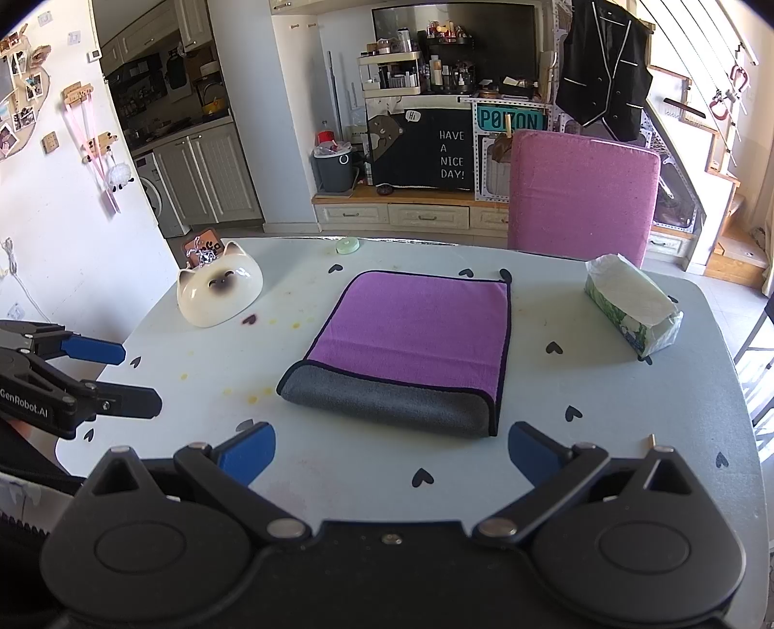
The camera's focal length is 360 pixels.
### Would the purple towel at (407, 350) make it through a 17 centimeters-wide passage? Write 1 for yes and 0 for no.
0

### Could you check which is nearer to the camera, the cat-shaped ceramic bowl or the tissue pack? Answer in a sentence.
Pretty sure it's the tissue pack.

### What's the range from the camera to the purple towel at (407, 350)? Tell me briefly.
53.9 centimeters or so.

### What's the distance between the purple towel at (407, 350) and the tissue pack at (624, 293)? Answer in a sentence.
That's roughly 35.9 centimeters.

